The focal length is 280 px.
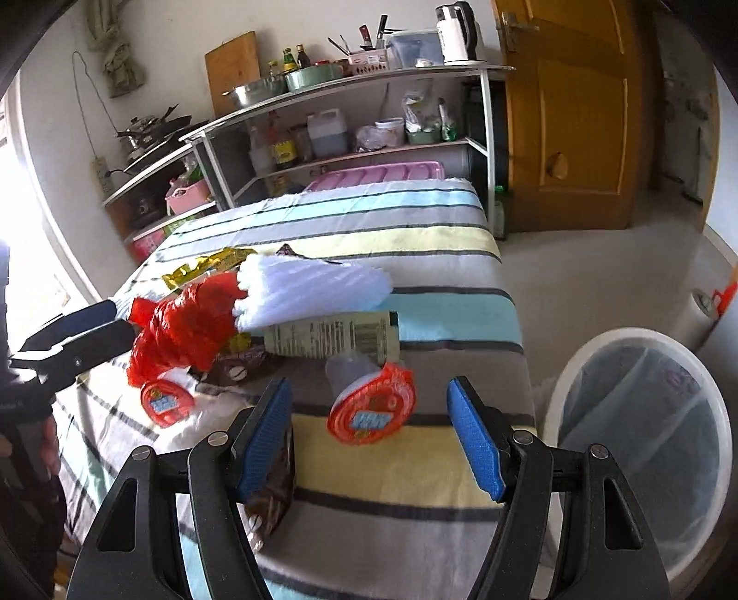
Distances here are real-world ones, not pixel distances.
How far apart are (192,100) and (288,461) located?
1.641 m

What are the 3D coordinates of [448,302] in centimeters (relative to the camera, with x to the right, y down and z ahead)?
(5.9, -0.6, 19.9)

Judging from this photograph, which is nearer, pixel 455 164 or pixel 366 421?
pixel 366 421

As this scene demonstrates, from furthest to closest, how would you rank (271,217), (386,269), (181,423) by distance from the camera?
(271,217) > (386,269) > (181,423)

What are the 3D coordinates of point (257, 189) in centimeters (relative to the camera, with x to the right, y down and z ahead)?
(-51.7, -56.8, 118.2)

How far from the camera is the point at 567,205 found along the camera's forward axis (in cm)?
96.8

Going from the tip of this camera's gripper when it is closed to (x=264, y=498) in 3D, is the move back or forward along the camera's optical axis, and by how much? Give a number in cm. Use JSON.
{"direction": "back", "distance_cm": 2.0}

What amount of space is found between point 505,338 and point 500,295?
1.61 inches

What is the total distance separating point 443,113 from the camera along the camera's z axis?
0.926 meters

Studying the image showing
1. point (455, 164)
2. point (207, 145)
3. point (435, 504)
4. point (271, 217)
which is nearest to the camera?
point (435, 504)

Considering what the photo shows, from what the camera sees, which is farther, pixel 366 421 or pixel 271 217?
pixel 271 217

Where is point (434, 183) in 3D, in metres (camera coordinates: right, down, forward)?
(0.094, -0.177, 0.361)

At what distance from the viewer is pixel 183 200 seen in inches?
35.53

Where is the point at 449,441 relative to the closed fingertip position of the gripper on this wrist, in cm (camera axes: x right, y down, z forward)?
(4.1, 3.0, 0.0)

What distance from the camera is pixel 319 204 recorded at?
38.2 centimetres

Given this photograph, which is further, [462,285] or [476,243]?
[476,243]

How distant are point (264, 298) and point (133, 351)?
0.120 metres

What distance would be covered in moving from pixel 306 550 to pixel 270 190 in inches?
56.88

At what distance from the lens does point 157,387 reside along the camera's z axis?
14.1 cm

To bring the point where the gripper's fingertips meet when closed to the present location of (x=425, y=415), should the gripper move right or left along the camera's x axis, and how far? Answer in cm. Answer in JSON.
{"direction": "right", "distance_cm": 3.0}

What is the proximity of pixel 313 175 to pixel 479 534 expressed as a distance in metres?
1.361

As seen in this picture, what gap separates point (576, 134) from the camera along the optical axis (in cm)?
74.3

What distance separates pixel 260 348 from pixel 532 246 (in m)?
1.174

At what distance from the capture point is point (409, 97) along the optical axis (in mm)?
825

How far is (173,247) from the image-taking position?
0.429 m

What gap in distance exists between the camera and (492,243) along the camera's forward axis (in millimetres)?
249

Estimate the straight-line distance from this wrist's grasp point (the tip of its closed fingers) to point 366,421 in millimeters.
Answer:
16
